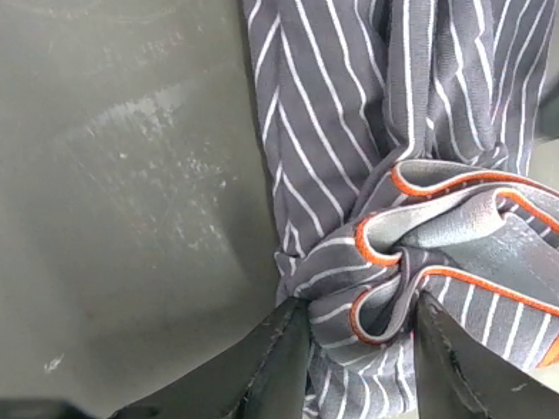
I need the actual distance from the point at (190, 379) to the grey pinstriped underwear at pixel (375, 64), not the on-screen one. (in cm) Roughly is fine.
8 centimeters
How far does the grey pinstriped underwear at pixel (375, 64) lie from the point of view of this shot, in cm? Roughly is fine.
13 centimeters
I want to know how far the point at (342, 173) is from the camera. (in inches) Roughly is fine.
5 inches
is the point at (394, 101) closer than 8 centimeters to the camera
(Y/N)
N
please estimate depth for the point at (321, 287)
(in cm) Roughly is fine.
14 centimeters
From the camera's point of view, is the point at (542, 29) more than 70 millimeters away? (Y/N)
Y
